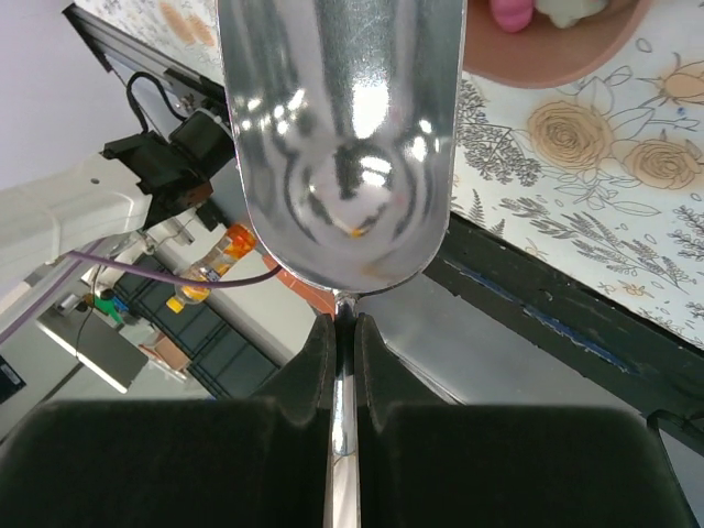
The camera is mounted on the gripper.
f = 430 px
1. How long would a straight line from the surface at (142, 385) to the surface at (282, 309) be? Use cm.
97.5 cm
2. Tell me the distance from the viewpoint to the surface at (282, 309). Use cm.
254.6 cm
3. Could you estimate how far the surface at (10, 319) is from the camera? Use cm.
71.4 cm
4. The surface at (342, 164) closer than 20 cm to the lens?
yep
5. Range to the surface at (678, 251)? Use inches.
8.3 in
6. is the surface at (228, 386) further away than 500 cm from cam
nope
